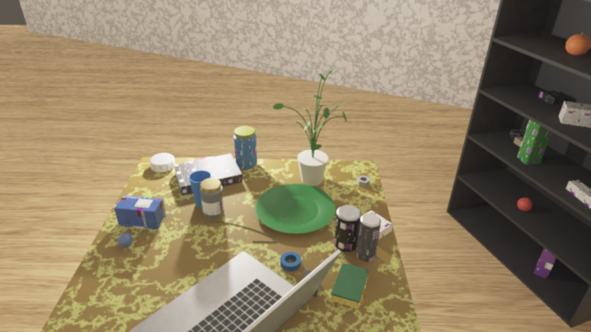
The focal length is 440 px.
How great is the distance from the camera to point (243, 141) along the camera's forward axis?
4.931 feet

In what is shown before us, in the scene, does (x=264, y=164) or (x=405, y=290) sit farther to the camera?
(x=264, y=164)

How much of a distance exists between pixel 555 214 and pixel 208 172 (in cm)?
164.9

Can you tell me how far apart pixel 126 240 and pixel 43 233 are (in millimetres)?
1362

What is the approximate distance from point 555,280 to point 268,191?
4.872 feet

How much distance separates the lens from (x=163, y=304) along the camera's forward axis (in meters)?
1.064

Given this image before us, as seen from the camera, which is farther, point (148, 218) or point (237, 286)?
point (148, 218)

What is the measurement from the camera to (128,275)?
3.744 feet

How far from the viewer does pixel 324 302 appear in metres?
1.077

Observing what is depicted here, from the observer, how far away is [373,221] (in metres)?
1.130

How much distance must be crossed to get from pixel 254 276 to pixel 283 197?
35.4 cm

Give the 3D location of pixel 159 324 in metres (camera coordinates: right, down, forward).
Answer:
(-0.311, 0.364, 1.002)

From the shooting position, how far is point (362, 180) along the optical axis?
1512 millimetres

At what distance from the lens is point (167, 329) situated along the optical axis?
992mm

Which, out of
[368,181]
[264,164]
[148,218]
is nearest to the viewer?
[148,218]

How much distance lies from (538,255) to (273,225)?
1559mm

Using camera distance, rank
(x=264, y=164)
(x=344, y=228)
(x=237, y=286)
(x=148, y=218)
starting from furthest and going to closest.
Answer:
(x=264, y=164), (x=148, y=218), (x=344, y=228), (x=237, y=286)

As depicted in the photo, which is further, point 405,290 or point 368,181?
point 368,181

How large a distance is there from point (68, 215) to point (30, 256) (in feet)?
1.039

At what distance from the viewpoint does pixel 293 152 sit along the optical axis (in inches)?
117.70

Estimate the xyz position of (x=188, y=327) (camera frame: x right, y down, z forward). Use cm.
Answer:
(-24.3, 36.9, 99.6)

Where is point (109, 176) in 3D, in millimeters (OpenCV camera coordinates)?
(-1156, 68, 2714)

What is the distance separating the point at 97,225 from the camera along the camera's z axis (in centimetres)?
232.8
